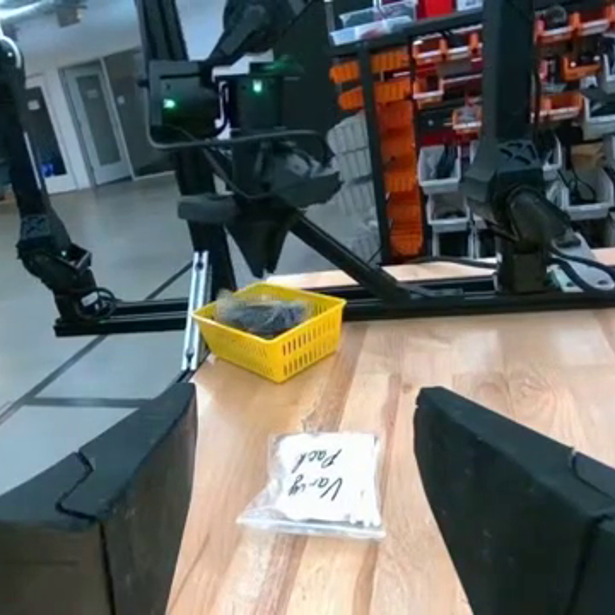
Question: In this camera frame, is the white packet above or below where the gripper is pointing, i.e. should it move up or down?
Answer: down

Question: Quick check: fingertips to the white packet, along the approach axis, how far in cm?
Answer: 22.5

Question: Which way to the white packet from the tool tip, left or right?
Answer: right

